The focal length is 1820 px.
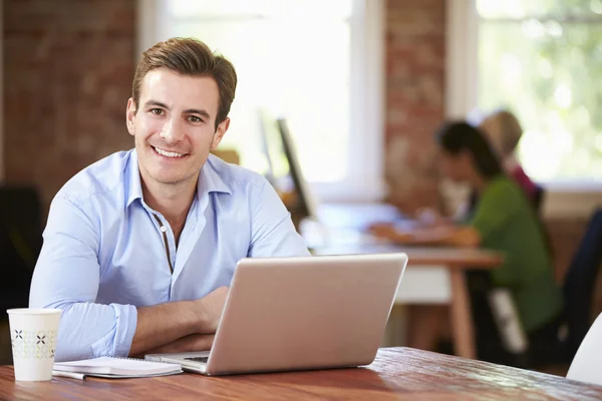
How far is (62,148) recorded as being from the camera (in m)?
10.9

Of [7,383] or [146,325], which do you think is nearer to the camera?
[7,383]

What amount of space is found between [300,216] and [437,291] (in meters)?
0.62

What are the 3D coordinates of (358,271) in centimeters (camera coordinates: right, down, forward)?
(9, 11, 283)

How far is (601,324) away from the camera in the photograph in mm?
3071

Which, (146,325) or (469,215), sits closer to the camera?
(146,325)

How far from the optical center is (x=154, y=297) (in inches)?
138

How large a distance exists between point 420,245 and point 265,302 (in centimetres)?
485

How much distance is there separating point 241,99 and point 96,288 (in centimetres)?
780

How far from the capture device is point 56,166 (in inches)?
428

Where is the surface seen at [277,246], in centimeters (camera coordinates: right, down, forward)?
(-5, 9, 364)

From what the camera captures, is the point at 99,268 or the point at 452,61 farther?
the point at 452,61

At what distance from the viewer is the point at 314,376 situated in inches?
112

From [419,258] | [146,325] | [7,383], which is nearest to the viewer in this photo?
[7,383]

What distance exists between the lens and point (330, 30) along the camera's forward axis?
11.1 m

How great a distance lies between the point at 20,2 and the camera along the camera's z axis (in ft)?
35.4

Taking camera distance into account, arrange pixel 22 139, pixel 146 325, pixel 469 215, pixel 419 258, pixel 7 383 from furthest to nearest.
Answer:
pixel 22 139 > pixel 469 215 > pixel 419 258 > pixel 146 325 > pixel 7 383

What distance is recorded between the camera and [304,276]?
2762 millimetres

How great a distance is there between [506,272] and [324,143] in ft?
11.9

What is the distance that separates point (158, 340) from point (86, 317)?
150 millimetres

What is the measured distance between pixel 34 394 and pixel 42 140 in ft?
27.7

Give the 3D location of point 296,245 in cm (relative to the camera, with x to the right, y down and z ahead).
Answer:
(-1, 9, 365)

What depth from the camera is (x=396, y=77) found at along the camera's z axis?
11.0 m
